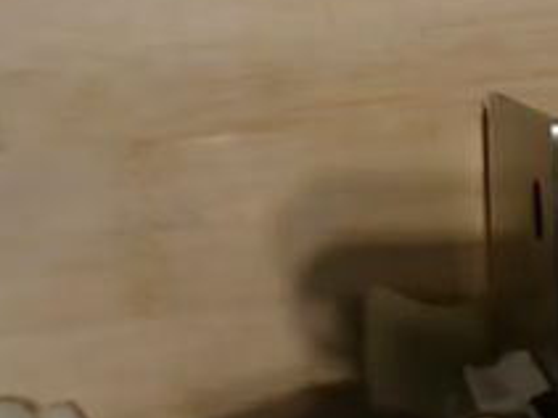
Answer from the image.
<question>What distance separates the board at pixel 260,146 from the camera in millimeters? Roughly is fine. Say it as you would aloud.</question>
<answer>Two hundred sixty-five millimetres</answer>
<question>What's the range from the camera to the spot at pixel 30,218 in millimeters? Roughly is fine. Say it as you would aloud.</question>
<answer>Two hundred sixty-six millimetres</answer>
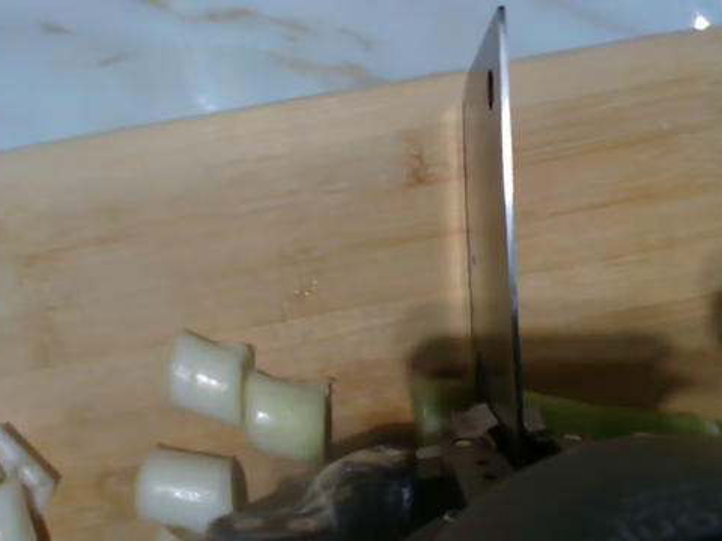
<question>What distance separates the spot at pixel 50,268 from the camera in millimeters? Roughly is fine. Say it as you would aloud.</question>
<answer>Two hundred forty-four millimetres</answer>
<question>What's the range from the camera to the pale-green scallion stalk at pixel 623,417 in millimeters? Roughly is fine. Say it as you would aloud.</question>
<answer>Two hundred twenty millimetres</answer>
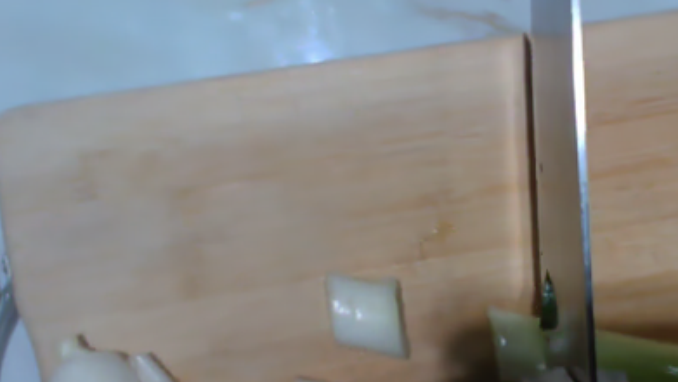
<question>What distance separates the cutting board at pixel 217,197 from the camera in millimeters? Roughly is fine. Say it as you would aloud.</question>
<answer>Two hundred ninety-three millimetres</answer>
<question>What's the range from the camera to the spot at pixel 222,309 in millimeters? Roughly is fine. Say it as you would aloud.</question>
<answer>Two hundred ninety-two millimetres</answer>
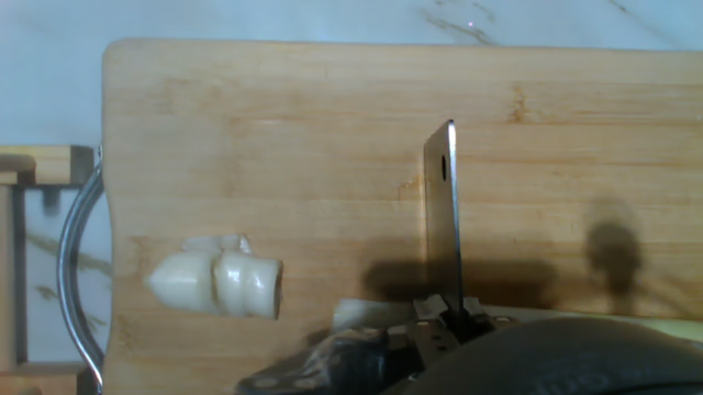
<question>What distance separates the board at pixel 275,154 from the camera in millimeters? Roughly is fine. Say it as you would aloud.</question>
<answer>Two hundred forty-six millimetres</answer>
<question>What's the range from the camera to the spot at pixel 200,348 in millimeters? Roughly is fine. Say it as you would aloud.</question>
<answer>Two hundred forty-nine millimetres</answer>
